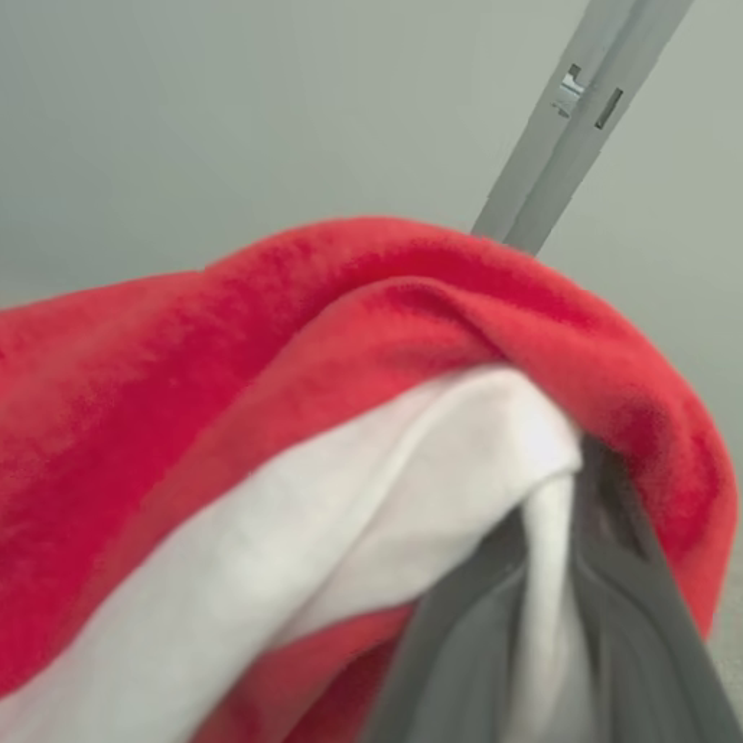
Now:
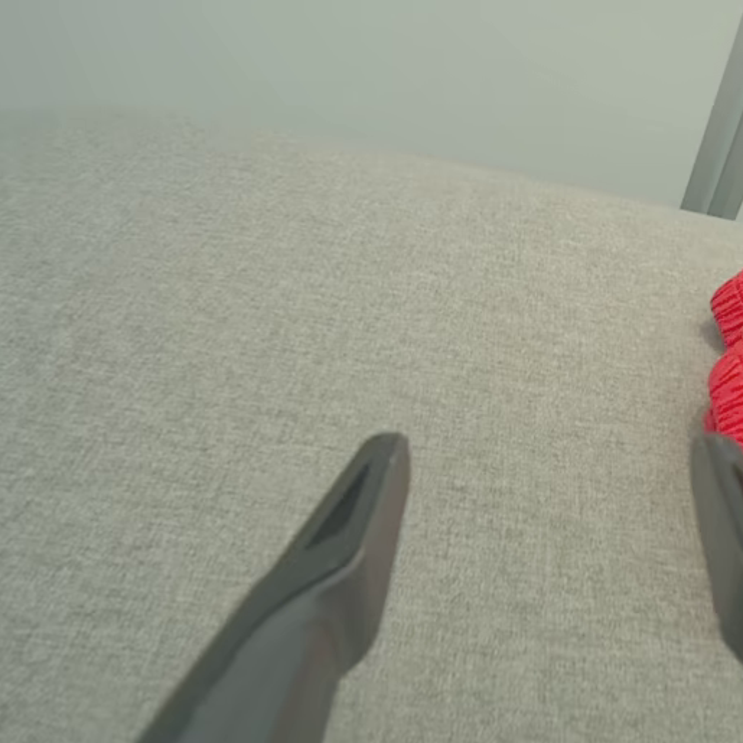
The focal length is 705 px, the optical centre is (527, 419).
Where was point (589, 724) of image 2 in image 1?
out of view
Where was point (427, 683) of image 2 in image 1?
out of view
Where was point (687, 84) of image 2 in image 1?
[463, 181]
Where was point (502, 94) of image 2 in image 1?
[229, 141]
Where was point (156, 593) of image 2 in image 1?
out of view
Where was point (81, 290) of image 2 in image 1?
out of view
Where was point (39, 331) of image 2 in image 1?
out of view
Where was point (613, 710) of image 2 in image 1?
out of view
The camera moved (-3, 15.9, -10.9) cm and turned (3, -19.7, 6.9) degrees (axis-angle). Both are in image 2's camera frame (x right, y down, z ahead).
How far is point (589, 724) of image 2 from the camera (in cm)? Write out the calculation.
Match in image 1: out of view, so can't triangulate
Depth: about 17.3 cm
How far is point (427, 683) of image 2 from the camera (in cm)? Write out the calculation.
Match in image 1: out of view, so can't triangulate
Depth: about 17.3 cm
